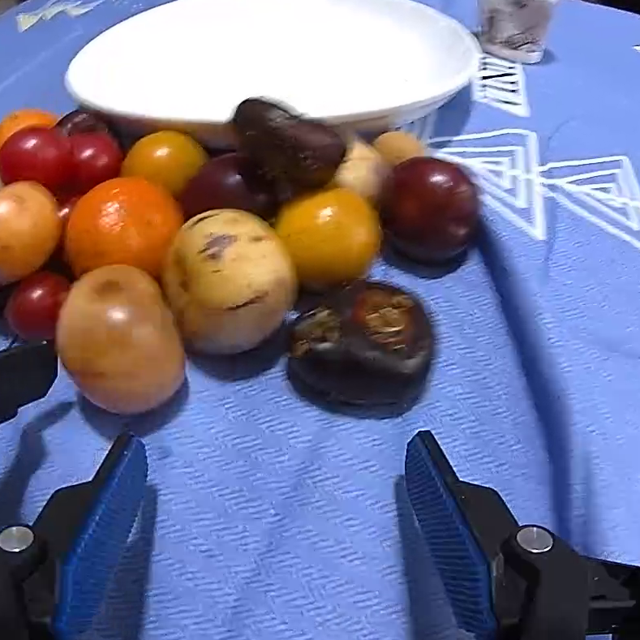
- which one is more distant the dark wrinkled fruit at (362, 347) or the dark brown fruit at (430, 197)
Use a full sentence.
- Of the dark wrinkled fruit at (362, 347) and the dark brown fruit at (430, 197), the camera is farther from the dark brown fruit.
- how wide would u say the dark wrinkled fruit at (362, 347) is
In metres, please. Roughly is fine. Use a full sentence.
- The width of the dark wrinkled fruit at (362, 347) is 0.04 metres.
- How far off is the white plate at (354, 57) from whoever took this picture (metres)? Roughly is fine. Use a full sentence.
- The white plate at (354, 57) is at a depth of 0.31 metres.
